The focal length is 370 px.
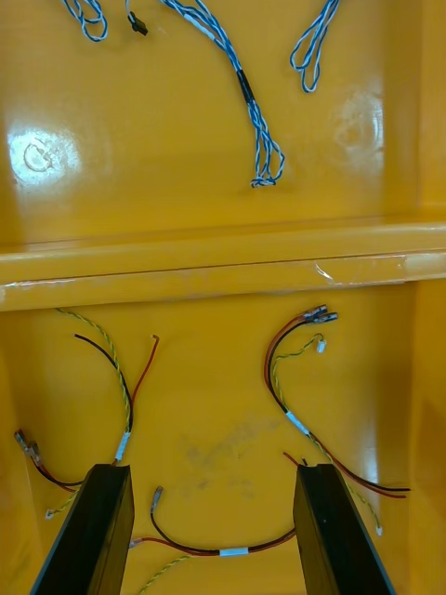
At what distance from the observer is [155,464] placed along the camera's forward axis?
28.3cm

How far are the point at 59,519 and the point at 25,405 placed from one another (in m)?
0.100

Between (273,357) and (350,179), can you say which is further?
(273,357)

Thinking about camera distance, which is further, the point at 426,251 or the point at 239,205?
the point at 239,205

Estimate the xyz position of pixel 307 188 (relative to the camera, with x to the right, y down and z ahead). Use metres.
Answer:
(0.062, -0.073, 0.245)

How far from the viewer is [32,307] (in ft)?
0.643

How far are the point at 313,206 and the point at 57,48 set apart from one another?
193 millimetres

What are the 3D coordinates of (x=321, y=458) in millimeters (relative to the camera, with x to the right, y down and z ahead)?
(83, 126, 284)

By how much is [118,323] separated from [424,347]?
21.6cm

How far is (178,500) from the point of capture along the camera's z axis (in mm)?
289

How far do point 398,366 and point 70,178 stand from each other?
0.268 m

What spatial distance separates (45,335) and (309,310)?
0.191 metres

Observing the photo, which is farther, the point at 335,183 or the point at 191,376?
the point at 191,376

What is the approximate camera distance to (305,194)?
246 mm

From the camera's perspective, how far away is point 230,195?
0.246 m

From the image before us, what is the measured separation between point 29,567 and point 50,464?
3.36 inches

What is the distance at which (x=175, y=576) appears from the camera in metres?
0.302

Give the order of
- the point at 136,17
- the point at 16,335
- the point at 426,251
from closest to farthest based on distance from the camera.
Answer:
1. the point at 426,251
2. the point at 136,17
3. the point at 16,335

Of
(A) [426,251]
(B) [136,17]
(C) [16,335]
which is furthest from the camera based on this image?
(C) [16,335]

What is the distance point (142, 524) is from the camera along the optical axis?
0.960 ft

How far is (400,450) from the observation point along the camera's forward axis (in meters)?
0.281

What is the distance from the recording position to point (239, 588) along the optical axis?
0.998 ft

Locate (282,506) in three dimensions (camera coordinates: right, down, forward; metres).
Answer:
(0.054, 0.167, 0.290)
